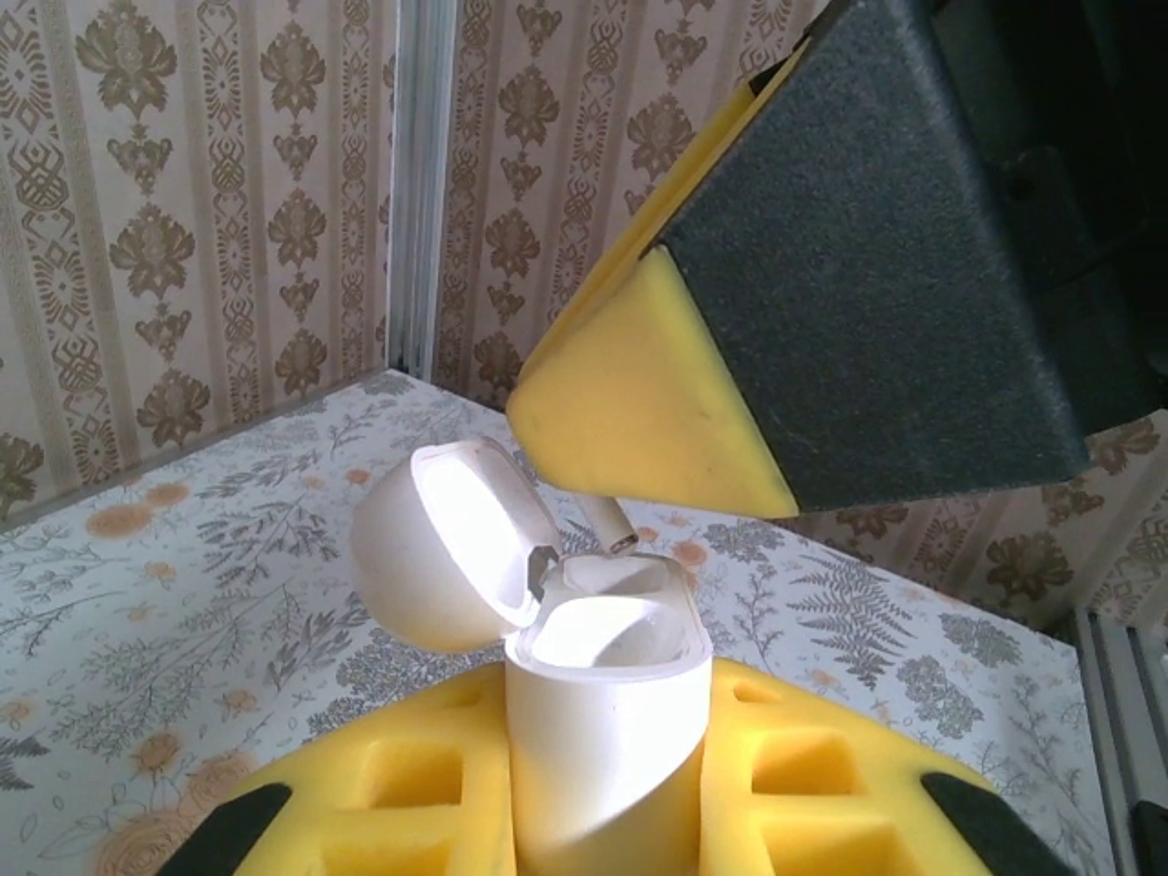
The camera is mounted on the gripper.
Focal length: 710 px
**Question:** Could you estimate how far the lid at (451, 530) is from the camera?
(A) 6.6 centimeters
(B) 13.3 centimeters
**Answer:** (A) 6.6 centimeters

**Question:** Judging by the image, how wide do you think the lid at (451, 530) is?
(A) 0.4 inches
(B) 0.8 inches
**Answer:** (B) 0.8 inches

